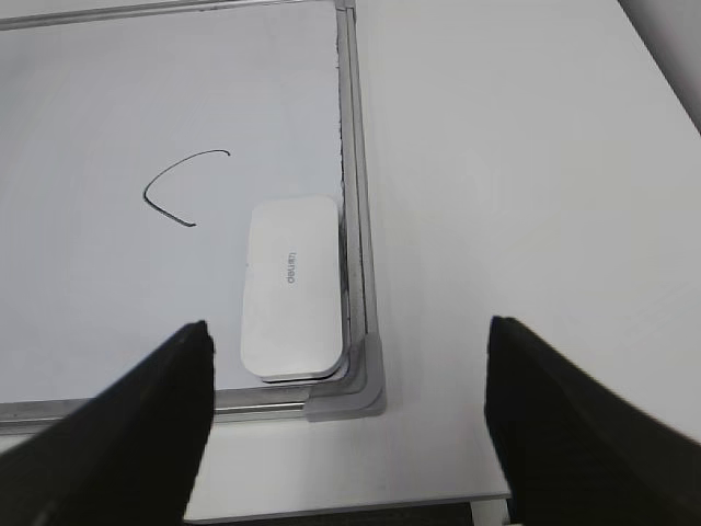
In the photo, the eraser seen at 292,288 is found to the left of the gripper.
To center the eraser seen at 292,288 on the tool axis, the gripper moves 31 millimetres to the left and 91 millimetres down.
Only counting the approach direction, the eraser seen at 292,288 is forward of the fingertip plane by 193 millimetres.
